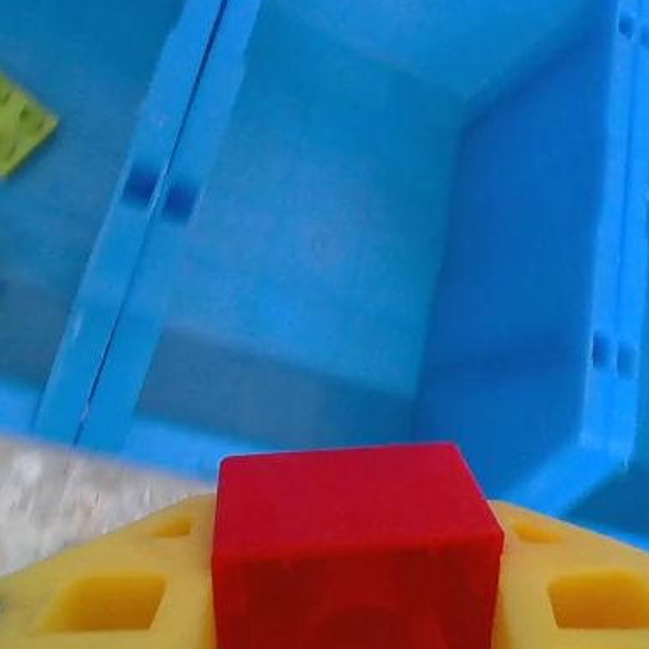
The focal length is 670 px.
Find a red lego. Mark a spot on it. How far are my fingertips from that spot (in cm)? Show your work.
Where the fingertips would meet: at (353, 540), depth ≈ 9.3 cm
Red lego: at (358, 515), depth ≈ 6.5 cm
Ahead = object depth - fingertip depth = 6.5 - 9.3 = -2.8 cm
Right of the fingertips ≈ 0.0 cm
Down from the fingertips ≈ -1.3 cm
Straight-line distance = √(ahead² + right² + down²) = √((-2.8)² + 0.0² + (-1.3)²) = 3.1 cm
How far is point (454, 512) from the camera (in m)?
0.065
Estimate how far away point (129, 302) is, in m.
0.164
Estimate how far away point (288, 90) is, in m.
0.320
